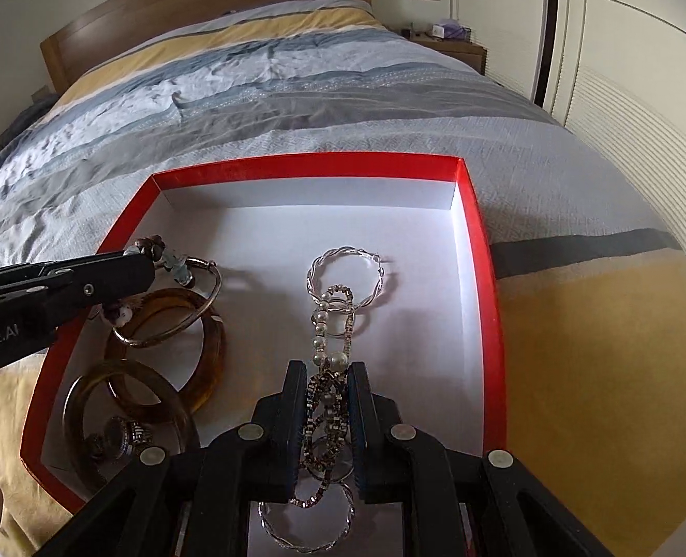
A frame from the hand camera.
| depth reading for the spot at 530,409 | 11 cm |
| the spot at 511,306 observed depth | 15 cm |
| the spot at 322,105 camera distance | 32 cm |
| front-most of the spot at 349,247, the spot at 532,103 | the spot at 349,247 |
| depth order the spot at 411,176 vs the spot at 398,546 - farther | the spot at 411,176 |
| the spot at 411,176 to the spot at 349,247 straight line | 5 cm |
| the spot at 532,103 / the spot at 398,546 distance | 53 cm |
